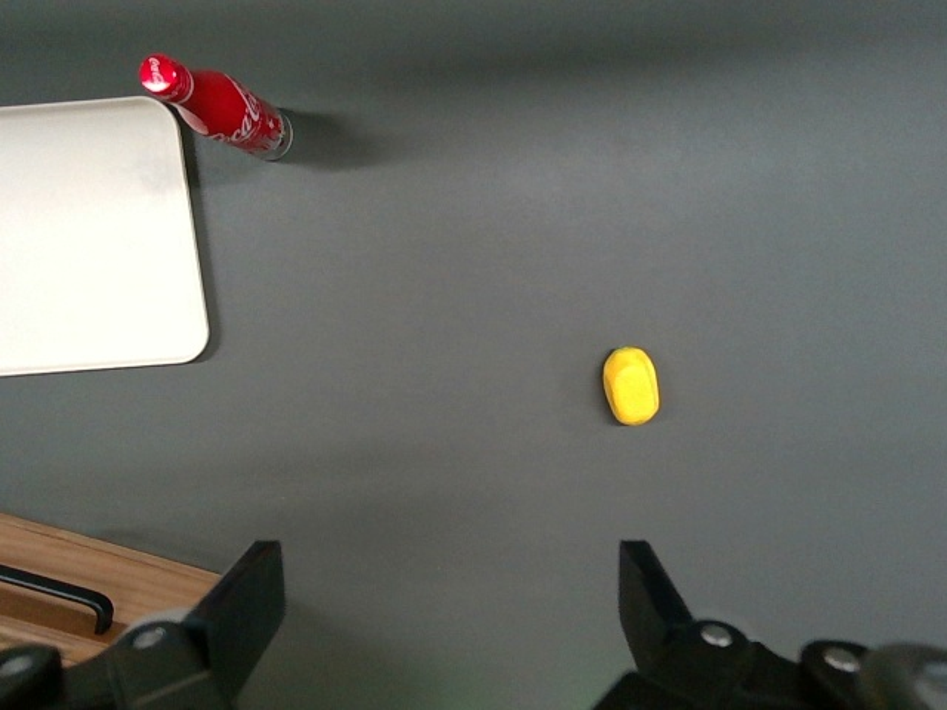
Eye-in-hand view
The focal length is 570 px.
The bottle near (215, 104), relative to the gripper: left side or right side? I'd say left.
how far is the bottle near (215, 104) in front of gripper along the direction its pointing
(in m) The bottle near (215, 104) is 0.309 meters ahead.
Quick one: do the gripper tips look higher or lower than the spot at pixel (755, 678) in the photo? In the photo, the gripper tips appear higher than the spot at pixel (755, 678).
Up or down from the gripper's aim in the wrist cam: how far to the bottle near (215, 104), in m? Estimate: 0.209 meters up.
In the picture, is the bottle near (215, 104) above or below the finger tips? In the picture, the bottle near (215, 104) is above the finger tips.
